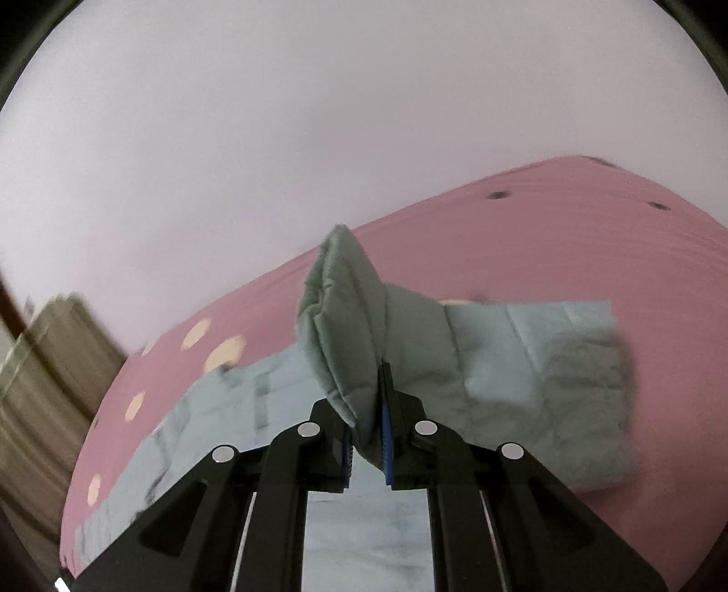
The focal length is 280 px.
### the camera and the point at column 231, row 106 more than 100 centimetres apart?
No

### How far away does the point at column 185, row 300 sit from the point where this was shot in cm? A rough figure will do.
75 centimetres

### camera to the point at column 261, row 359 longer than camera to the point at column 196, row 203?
No

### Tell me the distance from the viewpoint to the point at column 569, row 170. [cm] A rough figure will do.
49 centimetres

